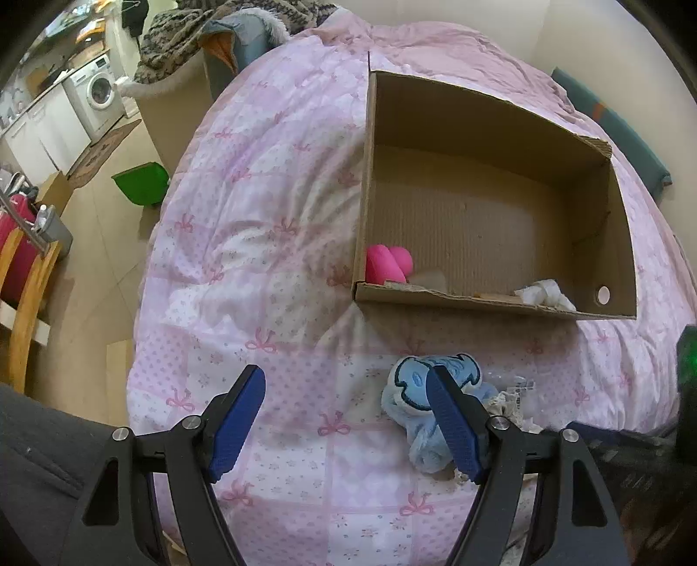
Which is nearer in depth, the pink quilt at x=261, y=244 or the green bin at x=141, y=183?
pink quilt
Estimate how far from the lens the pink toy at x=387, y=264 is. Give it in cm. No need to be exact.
20
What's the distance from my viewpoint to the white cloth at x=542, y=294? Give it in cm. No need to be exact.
22
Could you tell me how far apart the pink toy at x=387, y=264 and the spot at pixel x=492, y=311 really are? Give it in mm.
95
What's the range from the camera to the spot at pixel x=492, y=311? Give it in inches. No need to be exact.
8
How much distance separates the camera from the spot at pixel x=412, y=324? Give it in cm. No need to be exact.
23
